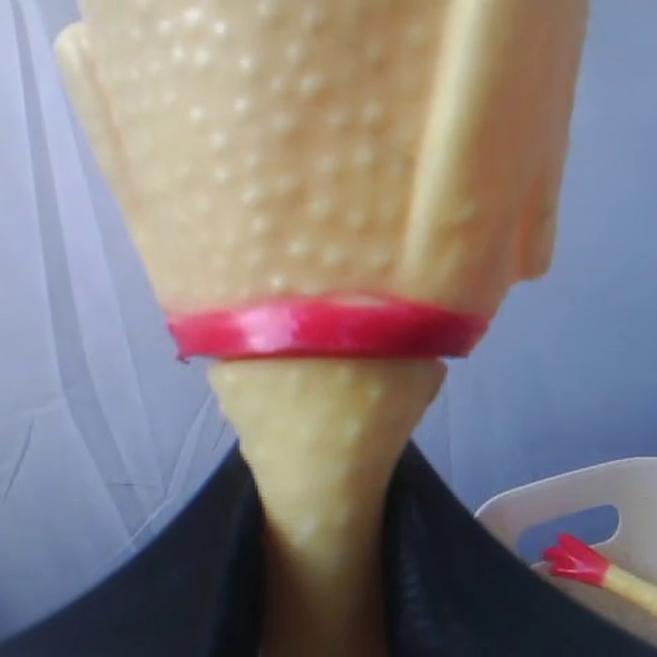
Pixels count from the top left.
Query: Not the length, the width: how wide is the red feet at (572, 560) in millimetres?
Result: Somewhere near 22 mm.
